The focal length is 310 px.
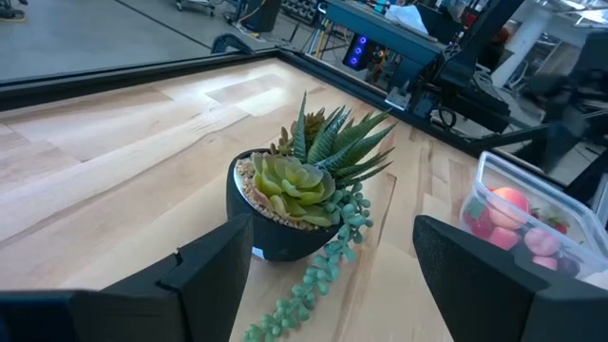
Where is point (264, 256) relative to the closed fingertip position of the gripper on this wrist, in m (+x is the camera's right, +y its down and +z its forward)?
(-0.042, 0.044, 0.123)

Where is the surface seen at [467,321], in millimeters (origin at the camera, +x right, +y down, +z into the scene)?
(41, 38, 78)

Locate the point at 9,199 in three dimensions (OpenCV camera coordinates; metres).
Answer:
(-0.210, 0.018, 0.215)

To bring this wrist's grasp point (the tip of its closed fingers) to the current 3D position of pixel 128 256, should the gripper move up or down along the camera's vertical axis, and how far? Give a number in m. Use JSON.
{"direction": "down", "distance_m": 0.039}

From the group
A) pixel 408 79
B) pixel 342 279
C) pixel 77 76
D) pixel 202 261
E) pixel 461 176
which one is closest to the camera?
pixel 202 261

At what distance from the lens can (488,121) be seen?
0.814 m

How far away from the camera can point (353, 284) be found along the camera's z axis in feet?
0.859

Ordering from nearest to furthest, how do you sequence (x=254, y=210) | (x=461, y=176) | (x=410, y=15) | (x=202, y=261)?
1. (x=202, y=261)
2. (x=254, y=210)
3. (x=461, y=176)
4. (x=410, y=15)

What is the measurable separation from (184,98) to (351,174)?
283mm

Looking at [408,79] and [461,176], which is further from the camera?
[408,79]

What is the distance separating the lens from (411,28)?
3.249 feet

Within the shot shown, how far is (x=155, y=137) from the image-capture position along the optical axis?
12.87 inches

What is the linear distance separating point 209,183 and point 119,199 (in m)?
0.078

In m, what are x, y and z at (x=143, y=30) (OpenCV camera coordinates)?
(-1.390, -1.222, 2.600)

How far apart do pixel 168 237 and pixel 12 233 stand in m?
0.093

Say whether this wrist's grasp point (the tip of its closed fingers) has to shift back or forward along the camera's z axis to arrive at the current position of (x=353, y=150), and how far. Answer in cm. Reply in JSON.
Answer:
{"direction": "forward", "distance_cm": 12.5}

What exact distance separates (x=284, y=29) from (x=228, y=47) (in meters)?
3.350

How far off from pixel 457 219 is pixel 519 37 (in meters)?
4.563

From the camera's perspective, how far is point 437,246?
0.091 metres

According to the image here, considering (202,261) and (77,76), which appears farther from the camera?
(77,76)

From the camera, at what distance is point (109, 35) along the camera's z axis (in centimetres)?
230.3

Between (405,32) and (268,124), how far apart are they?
2.270ft

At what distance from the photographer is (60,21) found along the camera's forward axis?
2208 mm

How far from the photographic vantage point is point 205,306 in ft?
0.223

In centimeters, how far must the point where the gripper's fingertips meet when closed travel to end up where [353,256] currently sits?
14.3

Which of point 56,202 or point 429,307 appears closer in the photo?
point 56,202

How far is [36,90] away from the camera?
0.303m
